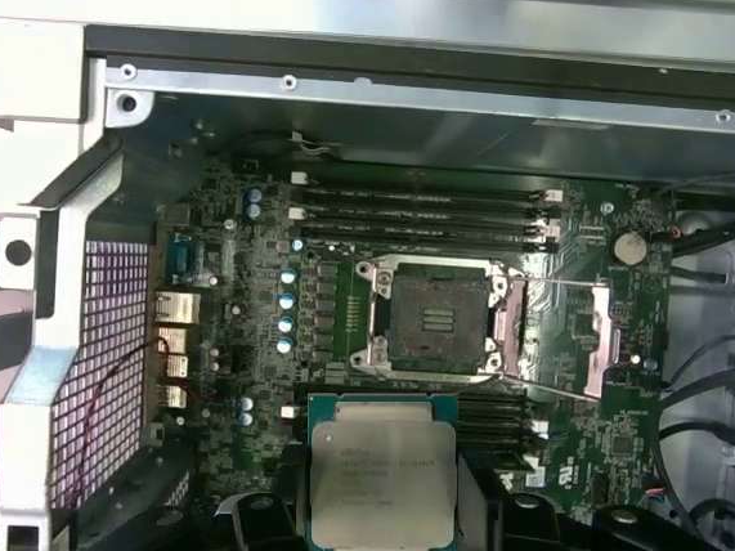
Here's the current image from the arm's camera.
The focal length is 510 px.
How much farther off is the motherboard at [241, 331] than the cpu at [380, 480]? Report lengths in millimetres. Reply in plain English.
Along the depth axis, the motherboard at [241, 331] lies beyond the cpu at [380, 480] by 158 mm.
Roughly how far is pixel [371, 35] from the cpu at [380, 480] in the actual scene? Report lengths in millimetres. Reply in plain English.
In the real scene, pixel [371, 35] and the cpu at [380, 480] are separated by 277 mm, point to point.
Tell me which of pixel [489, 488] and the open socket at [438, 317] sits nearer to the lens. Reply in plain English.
In this photo, of pixel [489, 488] and the open socket at [438, 317], the one closer to the camera is pixel [489, 488].
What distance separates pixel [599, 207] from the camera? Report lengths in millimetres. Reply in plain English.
The distance from the camera to pixel [599, 207] is 317 mm.
